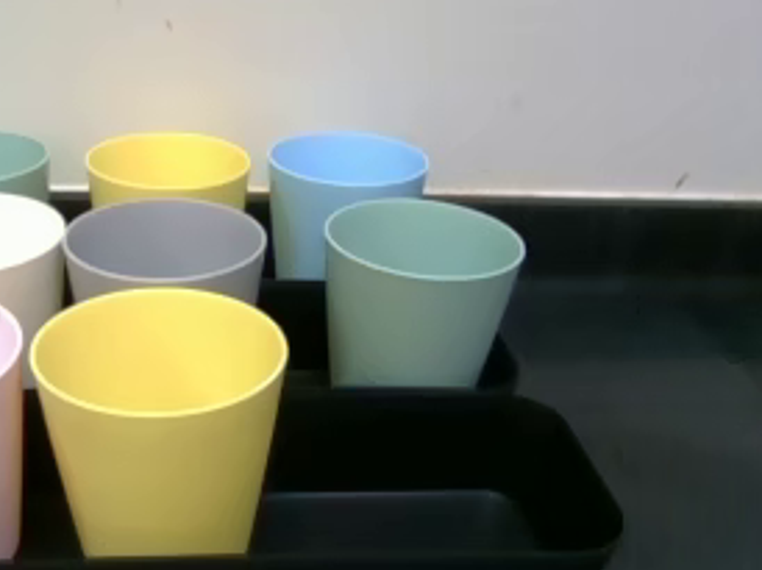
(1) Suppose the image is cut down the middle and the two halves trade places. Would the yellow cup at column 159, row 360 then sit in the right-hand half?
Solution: Yes.
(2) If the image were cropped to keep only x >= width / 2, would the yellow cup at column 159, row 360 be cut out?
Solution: Yes.
